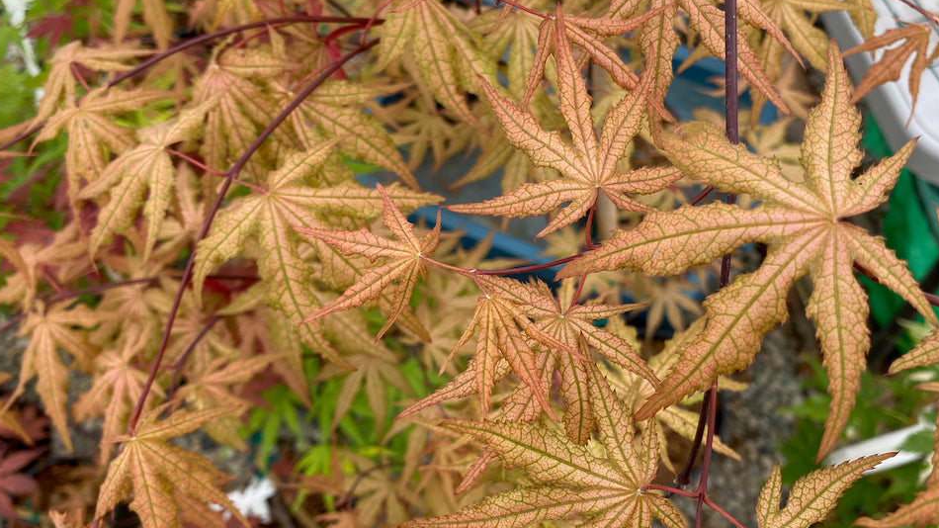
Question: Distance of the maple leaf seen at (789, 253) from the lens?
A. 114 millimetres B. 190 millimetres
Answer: B

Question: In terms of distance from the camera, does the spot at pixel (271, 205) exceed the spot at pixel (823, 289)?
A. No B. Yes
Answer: B

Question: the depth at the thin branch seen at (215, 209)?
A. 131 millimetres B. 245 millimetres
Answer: B

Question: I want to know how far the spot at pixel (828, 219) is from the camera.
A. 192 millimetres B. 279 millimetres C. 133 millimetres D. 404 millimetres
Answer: A

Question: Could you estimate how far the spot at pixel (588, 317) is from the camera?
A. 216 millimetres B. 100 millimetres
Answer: A

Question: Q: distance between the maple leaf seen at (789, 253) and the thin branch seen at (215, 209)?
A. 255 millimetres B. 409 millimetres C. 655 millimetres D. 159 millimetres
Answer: D

